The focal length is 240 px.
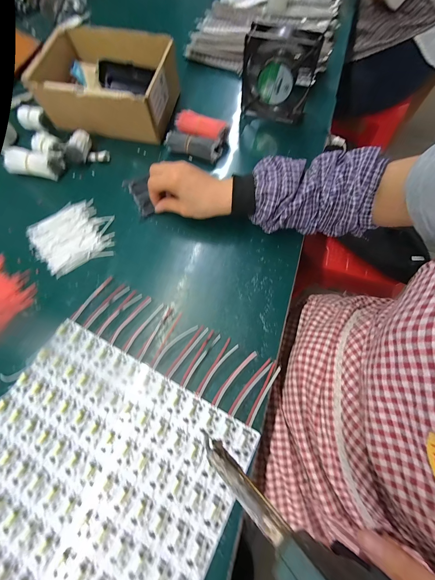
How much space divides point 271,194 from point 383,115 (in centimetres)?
106.8

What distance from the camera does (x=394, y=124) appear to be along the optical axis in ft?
3.405

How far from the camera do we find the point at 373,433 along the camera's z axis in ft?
0.751

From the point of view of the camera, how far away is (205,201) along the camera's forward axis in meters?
0.340

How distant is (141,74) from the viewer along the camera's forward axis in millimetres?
456

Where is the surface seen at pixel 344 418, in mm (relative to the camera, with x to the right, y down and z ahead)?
(151, 153, 285)

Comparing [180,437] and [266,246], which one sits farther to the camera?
[266,246]

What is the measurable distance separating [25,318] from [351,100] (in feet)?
3.786

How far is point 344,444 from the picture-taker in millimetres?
281

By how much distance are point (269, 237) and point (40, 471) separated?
1.345 feet

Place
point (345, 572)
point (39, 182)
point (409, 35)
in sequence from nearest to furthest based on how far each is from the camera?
1. point (345, 572)
2. point (39, 182)
3. point (409, 35)

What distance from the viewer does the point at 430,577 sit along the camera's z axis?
0.534 feet

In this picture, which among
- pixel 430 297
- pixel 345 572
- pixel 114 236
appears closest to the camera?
pixel 345 572

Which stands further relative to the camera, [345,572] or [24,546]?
[24,546]

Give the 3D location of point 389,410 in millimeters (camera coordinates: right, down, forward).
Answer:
(154, 108, 215)

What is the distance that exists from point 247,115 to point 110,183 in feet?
1.005

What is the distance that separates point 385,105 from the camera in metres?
0.859

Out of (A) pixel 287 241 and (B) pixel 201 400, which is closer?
(B) pixel 201 400

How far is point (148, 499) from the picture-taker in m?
0.255

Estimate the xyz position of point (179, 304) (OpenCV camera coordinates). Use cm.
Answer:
(-5.4, 2.0, 33.7)

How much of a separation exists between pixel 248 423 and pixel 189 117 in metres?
0.514

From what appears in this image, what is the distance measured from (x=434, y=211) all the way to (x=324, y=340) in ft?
0.632

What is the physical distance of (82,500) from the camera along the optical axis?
0.255m
